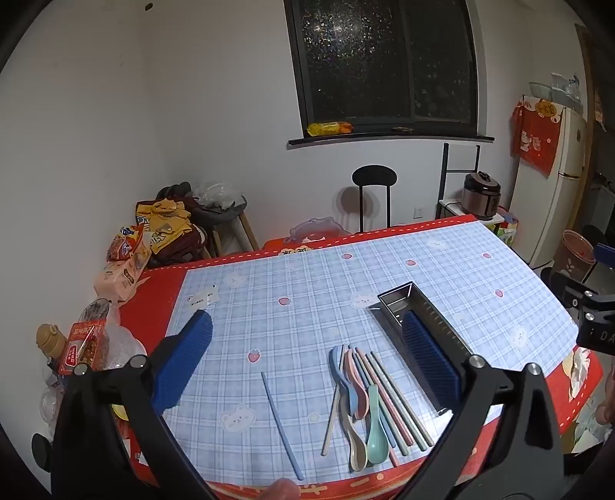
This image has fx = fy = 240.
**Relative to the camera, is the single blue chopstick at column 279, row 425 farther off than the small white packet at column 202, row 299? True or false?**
False.

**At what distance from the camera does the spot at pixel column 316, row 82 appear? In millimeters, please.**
Roughly 1142 mm.

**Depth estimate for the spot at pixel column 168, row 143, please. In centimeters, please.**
Roughly 111 cm.

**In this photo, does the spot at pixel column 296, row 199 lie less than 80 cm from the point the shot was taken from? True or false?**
False.

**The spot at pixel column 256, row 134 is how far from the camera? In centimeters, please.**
Roughly 118 cm.

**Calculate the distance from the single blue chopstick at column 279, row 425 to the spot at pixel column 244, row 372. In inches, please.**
Roughly 5 in.

